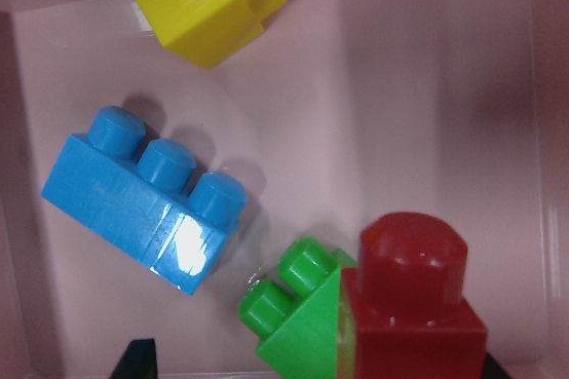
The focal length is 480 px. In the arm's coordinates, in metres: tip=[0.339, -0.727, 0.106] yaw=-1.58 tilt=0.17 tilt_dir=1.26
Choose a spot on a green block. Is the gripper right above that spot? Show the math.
Green block: at (292, 320)
Spot straight below the gripper: (313, 285)
Offset right in the picture ≈ -0.011 m
Offset up in the picture ≈ -0.018 m
Picture right, in the arm's axes = (cos(yaw), sin(yaw)) = (cos(-1.58), sin(-1.58)) = (-0.009, -1.000)
Picture up, in the arm's axes = (-sin(yaw), cos(yaw)) = (1.000, -0.009)
Move = offset right × picture right + offset up × picture up = -0.011 × (-0.009, -1.000) + (-0.018) × (1.000, -0.009) = (-0.018, 0.011) m
New position = tip + move = (0.339, -0.727) + (-0.018, 0.011) = (0.321, -0.716) m
Length of the move = √((-0.018)² + 0.011²) = 0.021 m
Lined up (within 0.02 m)? 0.021 ≥ 0.02, so no
